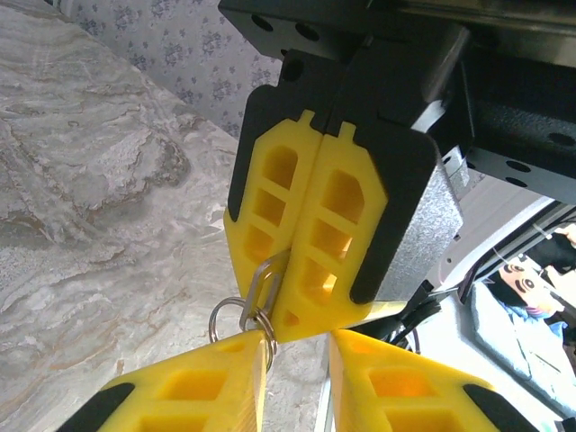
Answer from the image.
Query: What depth would a depth sensor at the camera report for the silvery key at pixel (267, 277)?
Result: 9.2 centimeters.
Query: Guess how far point (285, 246) is from the lens.
Result: 9.0 centimeters.
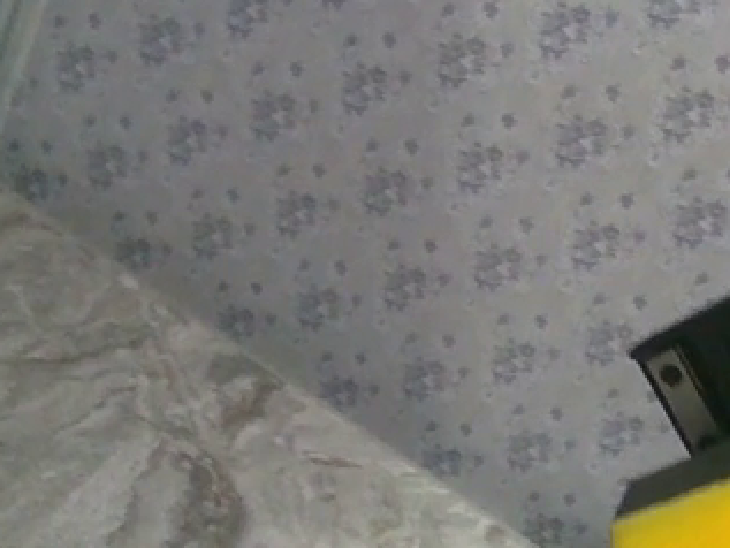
Query: What depth would a depth sensor at the camera report for point (475, 143)?
Result: 74.9 centimeters.
Query: Guess how far point (90, 535) is from the lens.
Result: 56.5 centimeters.
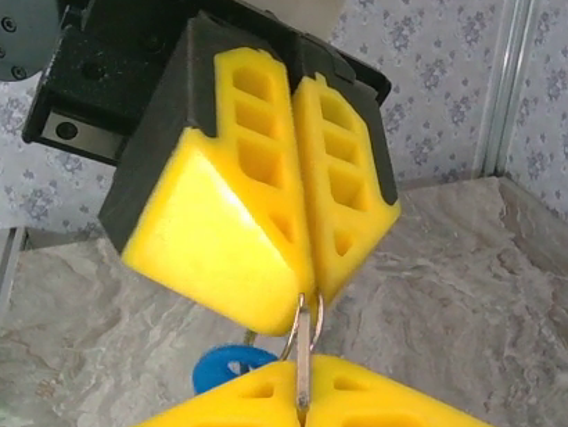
Query: What depth would a depth sensor at the camera report for point (186, 203)?
Result: 10.3 centimeters.
Query: Guess how far point (36, 78) is from the lens.
Result: 65.1 centimeters.
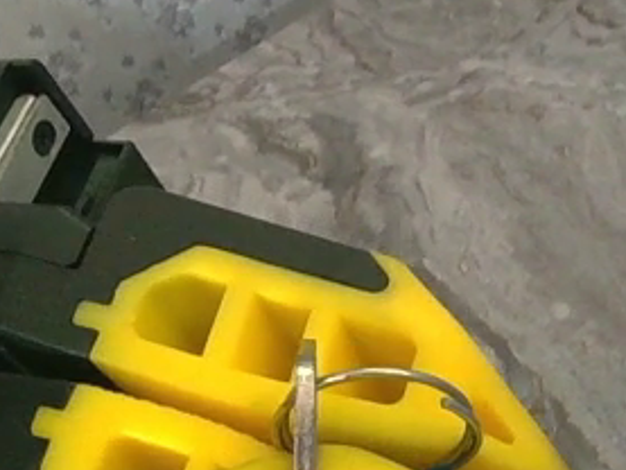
Query: What depth would a depth sensor at the camera report for the key at pixel (299, 414)?
Result: 8.6 centimeters.
Query: Guess how far point (315, 107) is from the lens.
Result: 65.5 centimeters.
